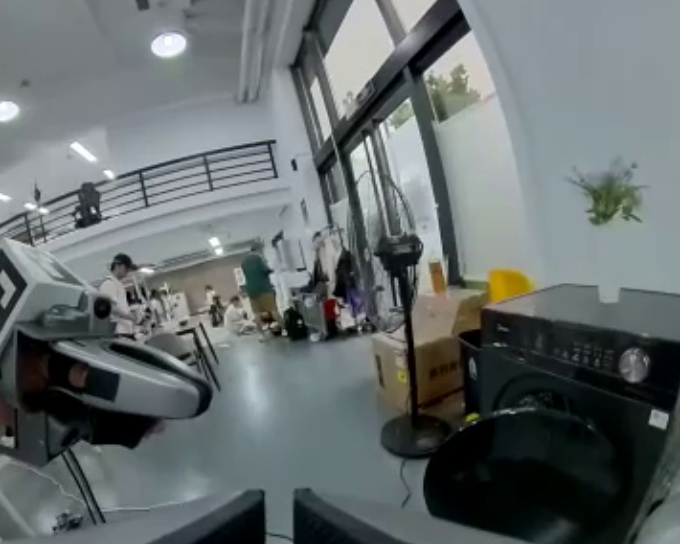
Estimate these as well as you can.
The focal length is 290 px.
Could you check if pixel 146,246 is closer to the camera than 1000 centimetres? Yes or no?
Yes
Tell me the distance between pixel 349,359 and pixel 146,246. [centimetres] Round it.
461
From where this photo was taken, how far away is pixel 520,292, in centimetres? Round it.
149
